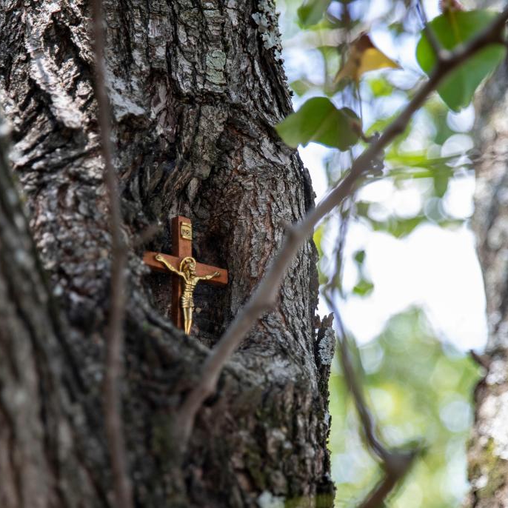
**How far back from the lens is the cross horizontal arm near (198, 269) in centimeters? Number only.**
90.4

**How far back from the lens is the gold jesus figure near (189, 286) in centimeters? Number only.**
90.0

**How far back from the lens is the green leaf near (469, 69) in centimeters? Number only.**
80.3

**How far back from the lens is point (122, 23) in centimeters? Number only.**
92.9

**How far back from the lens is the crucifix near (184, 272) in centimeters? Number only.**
89.9

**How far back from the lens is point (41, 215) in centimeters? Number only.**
78.0

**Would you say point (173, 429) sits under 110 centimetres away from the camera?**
Yes

